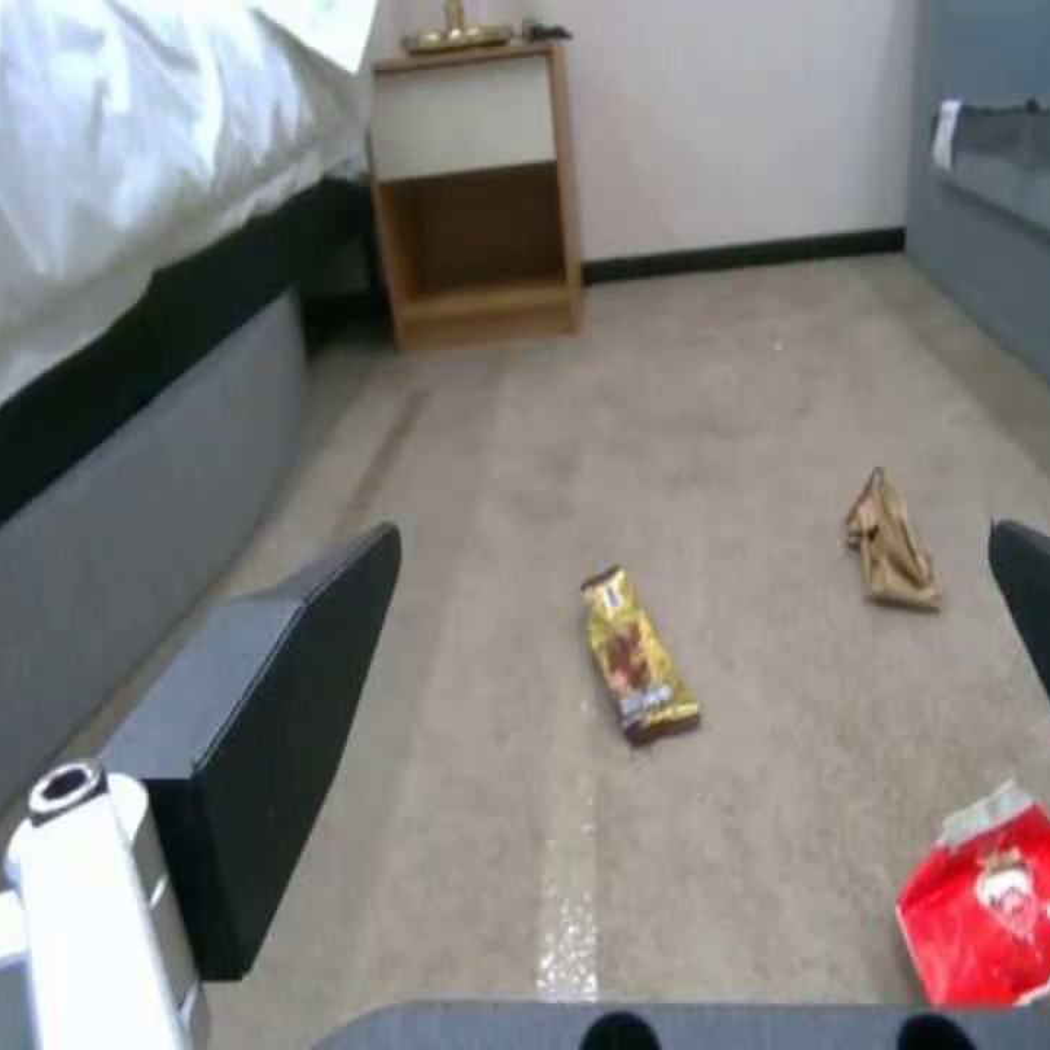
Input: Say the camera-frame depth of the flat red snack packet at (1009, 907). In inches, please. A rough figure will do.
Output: 18
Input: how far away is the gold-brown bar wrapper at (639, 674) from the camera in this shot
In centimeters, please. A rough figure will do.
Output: 69
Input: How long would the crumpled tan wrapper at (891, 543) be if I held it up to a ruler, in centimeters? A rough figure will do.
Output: 14
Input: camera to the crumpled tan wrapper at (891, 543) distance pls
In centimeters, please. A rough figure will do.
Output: 79
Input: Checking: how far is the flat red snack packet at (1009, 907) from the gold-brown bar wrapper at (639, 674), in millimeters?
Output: 344
